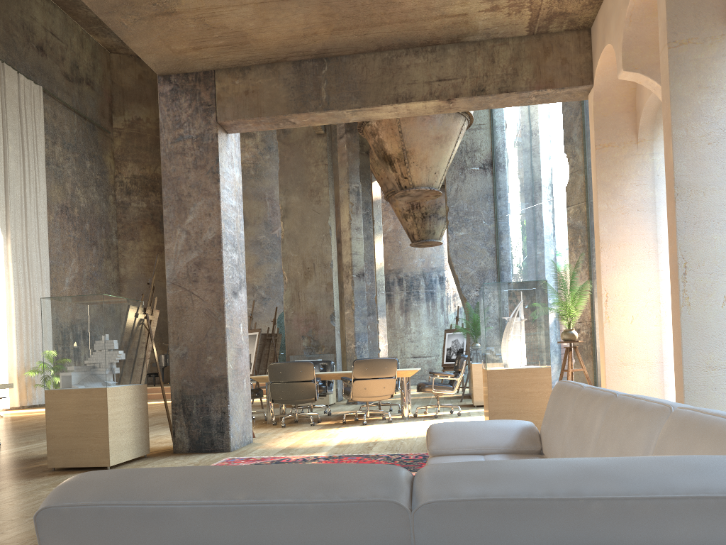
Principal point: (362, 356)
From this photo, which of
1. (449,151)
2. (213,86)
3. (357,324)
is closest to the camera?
(213,86)

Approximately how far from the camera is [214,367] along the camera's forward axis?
628cm

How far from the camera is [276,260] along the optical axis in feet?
67.1

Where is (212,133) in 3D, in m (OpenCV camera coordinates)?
(-1.52, -2.25, 6.28)

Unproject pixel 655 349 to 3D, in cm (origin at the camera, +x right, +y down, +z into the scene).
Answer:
(271, -7, 577)

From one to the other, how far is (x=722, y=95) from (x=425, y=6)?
260 centimetres

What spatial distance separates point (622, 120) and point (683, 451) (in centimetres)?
534

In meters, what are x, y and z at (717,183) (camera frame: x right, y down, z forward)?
(2.21, -1.08, 3.89)

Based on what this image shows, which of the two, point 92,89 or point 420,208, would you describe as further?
point 92,89

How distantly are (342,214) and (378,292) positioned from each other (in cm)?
471

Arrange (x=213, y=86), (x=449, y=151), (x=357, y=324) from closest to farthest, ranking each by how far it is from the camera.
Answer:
(x=213, y=86) → (x=449, y=151) → (x=357, y=324)

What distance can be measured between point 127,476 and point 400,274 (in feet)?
61.7

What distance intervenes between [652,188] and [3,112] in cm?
1573

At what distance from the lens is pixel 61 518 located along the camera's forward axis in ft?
2.78

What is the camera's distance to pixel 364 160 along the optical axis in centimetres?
1413

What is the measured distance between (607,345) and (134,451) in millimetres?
4561

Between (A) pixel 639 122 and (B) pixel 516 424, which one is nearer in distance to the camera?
(B) pixel 516 424

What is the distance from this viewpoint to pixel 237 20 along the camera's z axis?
5.40m

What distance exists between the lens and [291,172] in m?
13.3

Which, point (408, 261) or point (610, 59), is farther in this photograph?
point (408, 261)

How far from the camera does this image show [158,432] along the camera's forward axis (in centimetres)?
850

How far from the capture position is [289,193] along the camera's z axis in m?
13.3

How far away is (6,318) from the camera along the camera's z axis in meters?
15.3
